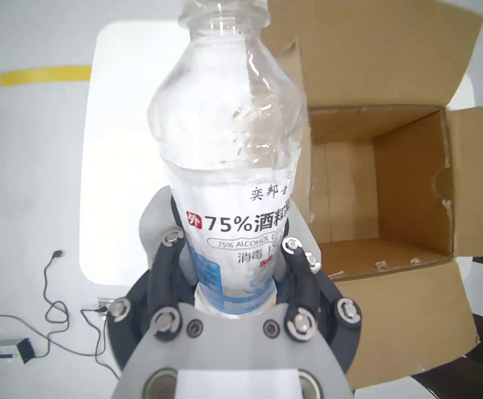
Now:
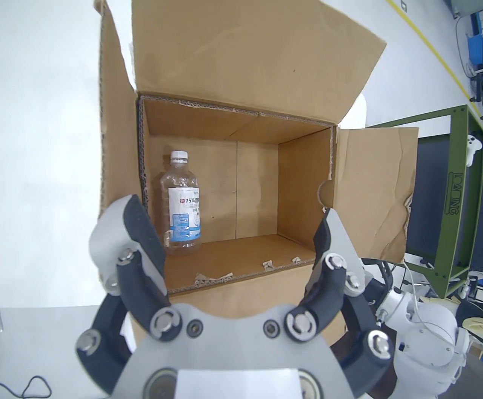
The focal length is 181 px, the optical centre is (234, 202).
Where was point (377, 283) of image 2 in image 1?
out of view
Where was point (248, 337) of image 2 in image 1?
on the gripper
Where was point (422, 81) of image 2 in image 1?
out of view
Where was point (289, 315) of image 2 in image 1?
on the gripper
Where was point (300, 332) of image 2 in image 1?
on the gripper
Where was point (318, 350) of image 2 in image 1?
on the gripper
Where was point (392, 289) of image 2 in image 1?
out of view
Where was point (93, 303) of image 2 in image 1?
hidden
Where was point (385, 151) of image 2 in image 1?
out of view
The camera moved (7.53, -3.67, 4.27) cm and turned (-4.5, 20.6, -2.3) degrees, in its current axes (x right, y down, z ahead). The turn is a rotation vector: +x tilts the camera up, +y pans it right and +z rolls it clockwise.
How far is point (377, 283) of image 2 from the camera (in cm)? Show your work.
Match in image 1: out of view, so can't triangulate
Estimated depth ≈ 37.0 cm
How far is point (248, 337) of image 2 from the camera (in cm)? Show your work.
Match in image 1: it moves with the camera, so can't triangulate
Estimated depth ≈ 5.4 cm
